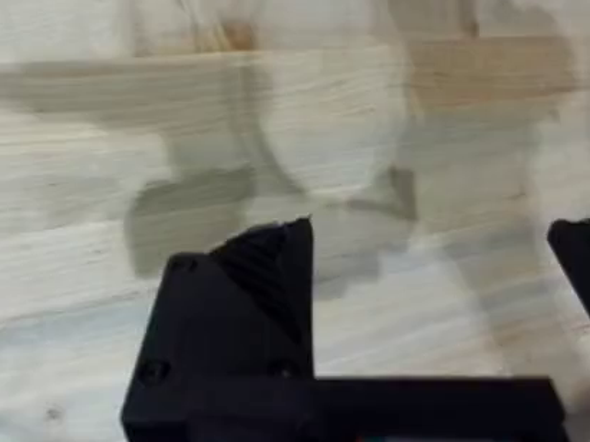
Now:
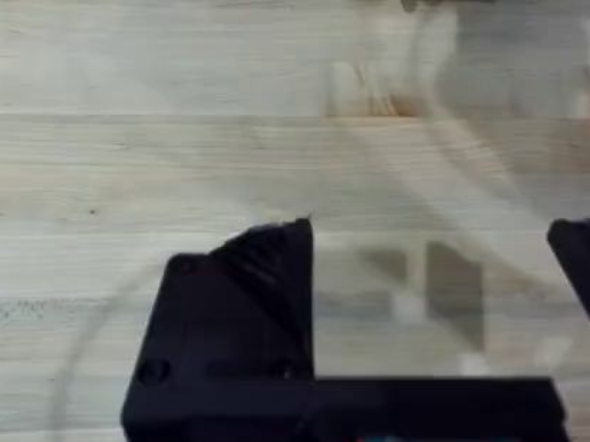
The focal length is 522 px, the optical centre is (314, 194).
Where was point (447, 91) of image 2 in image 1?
[294, 11]
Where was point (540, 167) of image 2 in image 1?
[404, 103]
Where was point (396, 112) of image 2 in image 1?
[232, 45]
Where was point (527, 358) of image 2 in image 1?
[392, 313]
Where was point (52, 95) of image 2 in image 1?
out of view
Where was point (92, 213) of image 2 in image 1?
out of view
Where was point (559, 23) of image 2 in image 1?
out of view
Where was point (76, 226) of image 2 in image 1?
out of view
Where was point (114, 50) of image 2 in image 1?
out of view
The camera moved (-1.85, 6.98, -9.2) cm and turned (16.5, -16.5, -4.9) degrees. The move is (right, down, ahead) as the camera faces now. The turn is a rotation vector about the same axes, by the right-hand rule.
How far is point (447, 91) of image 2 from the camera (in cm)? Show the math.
Match in image 1: (294, 11)
Lens distortion: small
Without the rotation = (294, 11) rotated by (-16.5, 16.5, 4.9) degrees = (454, 171)
Disparity in y = 171 − 91 = 80 px
Pixels from centre = 171 − 194 = -23 px
Depth = (focal length × move down − pixels from centre × move ahead) ÷ disparity = (522 × 6.98 − (-23) × (-9.2)) ÷ 80 = (3643.56 − 211.6) ÷ 80 = 3431.96 ÷ 80 = 42.9 cm
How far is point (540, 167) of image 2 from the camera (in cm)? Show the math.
Match in image 1: (404, 103)
Lens distortion: small
Without the rotation = (404, 103) rotated by (-16.5, 16.5, 4.9) degrees = (573, 270)
Disparity in y = 270 − 167 = 103 px
Pixels from centre = 270 − 194 = 76 px
Depth = (focal length × move down − pixels from centre × move ahead) ÷ disparity = (522 × 6.98 − 76 × (-9.2)) ÷ 103 = (3643.56 − (-699.2)) ÷ 103 = 4342.76 ÷ 103 = 42.2 cm
